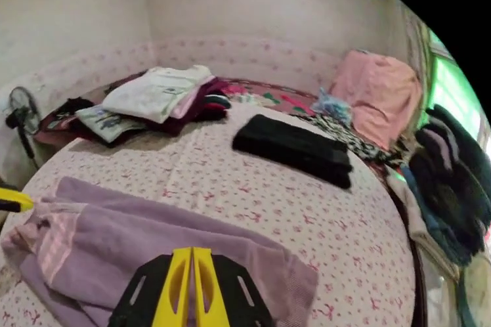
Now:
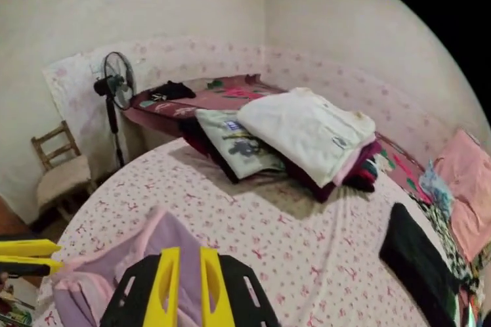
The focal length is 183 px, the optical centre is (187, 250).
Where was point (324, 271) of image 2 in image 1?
[174, 168]
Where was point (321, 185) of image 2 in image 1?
[161, 122]
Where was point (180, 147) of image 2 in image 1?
[76, 143]
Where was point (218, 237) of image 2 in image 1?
[100, 178]
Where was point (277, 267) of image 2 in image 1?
[139, 177]
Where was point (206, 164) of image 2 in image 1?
[93, 146]
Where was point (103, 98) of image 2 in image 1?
[15, 130]
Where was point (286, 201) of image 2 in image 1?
[147, 144]
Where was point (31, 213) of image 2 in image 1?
out of view
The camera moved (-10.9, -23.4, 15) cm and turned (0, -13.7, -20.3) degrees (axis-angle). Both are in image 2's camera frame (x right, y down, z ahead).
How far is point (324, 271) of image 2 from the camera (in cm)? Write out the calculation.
Match in image 1: (174, 168)
Lens distortion: too large to triangulate
Estimated depth ≈ 29.1 cm
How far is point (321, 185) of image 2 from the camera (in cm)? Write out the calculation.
Match in image 1: (161, 122)
Lens distortion: too large to triangulate
Estimated depth ≈ 30.8 cm
